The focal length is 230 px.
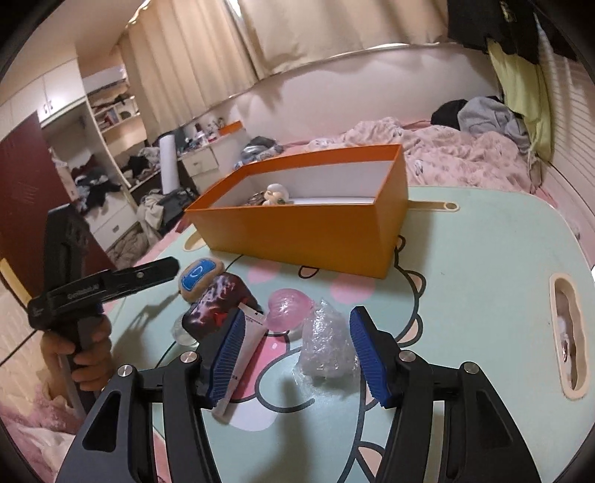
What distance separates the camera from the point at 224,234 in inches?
9.86

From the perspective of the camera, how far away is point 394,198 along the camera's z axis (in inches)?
6.83

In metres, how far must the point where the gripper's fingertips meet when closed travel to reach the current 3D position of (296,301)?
0.035

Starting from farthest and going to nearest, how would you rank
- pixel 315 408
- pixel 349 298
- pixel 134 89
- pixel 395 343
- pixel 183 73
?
pixel 134 89, pixel 183 73, pixel 349 298, pixel 315 408, pixel 395 343

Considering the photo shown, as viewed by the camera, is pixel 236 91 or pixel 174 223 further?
pixel 174 223

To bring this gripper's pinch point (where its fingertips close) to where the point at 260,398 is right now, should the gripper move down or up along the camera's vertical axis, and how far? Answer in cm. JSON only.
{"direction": "down", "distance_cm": 5.7}

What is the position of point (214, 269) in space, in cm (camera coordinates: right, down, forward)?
(-8.2, 1.7, 21.6)

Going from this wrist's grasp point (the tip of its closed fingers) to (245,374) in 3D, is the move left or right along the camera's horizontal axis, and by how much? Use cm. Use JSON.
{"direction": "left", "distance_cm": 3.7}

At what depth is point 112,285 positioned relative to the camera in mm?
131

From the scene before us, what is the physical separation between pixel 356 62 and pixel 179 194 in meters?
1.658

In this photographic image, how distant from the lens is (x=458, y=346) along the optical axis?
0.345ft

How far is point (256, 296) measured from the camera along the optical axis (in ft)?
0.664

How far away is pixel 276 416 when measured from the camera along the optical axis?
11.1 cm

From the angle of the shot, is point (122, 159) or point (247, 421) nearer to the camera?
point (247, 421)

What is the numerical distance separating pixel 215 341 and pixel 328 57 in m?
1.544

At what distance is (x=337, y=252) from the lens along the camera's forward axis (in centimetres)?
17.9

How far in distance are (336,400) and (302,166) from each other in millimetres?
264

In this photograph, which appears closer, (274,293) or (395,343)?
(395,343)

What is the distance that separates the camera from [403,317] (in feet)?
0.453

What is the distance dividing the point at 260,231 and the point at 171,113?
7.451 ft

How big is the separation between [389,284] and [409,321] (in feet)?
0.120

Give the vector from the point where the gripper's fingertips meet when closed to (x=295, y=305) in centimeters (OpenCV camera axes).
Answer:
(-0.2, 0.2, 3.3)

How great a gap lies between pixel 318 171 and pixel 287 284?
15.5 centimetres

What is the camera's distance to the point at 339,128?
1361 mm

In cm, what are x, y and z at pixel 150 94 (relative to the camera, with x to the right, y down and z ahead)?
(-141.8, -152.9, 147.2)

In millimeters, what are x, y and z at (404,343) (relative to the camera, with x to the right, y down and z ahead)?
(66, 57, 123)

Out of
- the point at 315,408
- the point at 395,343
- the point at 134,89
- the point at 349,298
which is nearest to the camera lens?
the point at 395,343
